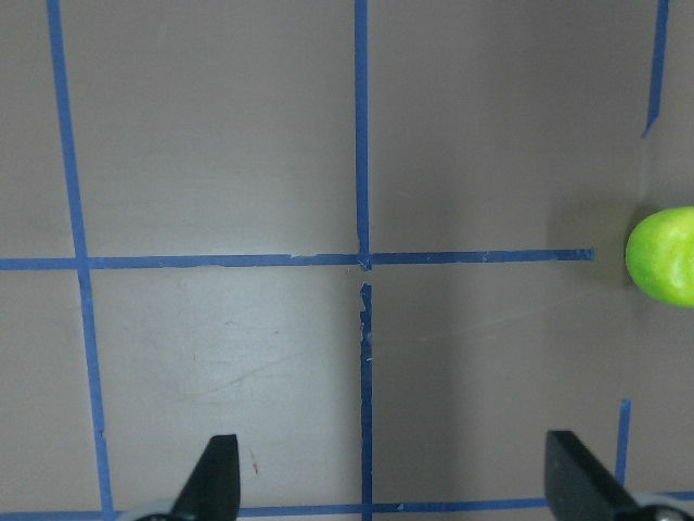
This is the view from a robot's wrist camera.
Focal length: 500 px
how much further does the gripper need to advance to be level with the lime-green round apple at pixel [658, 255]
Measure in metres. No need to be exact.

0.23 metres.

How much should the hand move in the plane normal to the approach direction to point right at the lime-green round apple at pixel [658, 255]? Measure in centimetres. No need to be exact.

Right 22 centimetres, up 4 centimetres.

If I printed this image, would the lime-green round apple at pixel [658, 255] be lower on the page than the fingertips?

No.

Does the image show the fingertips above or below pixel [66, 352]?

Below.

